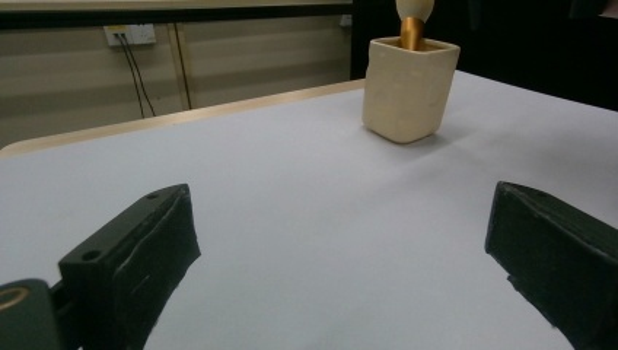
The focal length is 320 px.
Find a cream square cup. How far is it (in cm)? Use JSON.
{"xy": [408, 79], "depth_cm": 33.7}
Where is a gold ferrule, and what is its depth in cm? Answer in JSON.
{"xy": [413, 25], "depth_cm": 37.5}
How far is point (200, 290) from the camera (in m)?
0.20
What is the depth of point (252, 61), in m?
1.58
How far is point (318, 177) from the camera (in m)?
0.32
